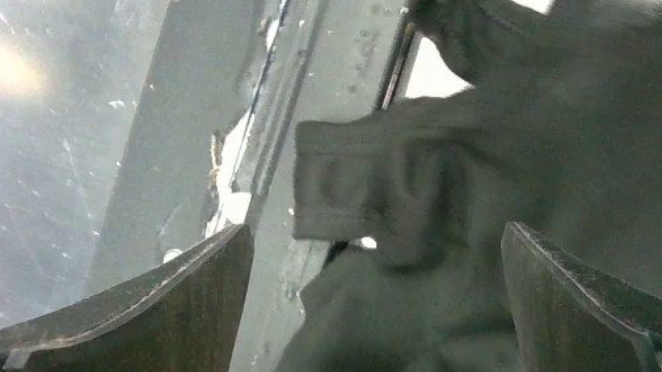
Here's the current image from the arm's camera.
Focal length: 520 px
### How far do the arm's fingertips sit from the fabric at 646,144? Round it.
12 cm.

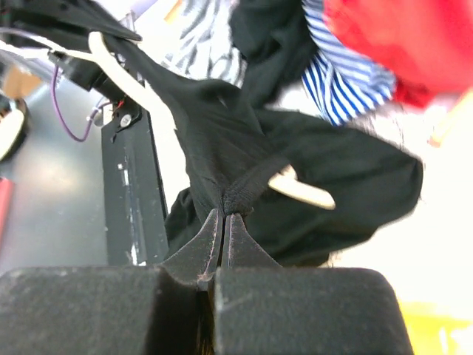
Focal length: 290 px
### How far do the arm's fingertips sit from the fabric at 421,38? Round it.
19 cm.

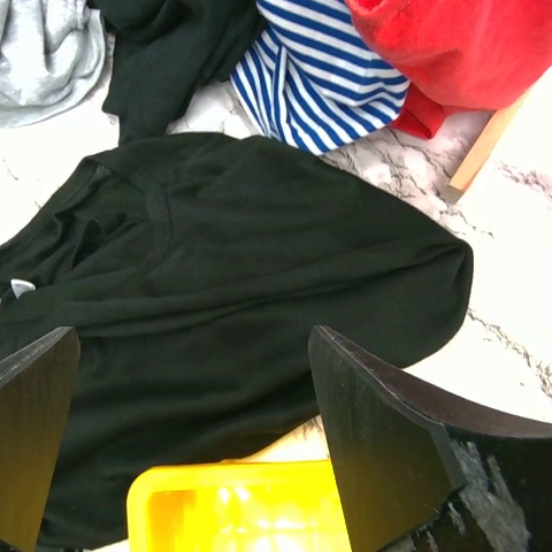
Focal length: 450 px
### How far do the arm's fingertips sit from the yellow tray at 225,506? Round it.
20 cm.

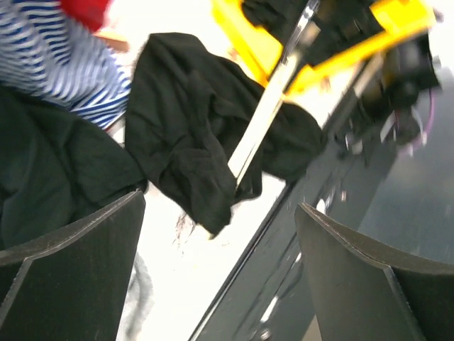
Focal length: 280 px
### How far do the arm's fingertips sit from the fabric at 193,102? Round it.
27 cm.

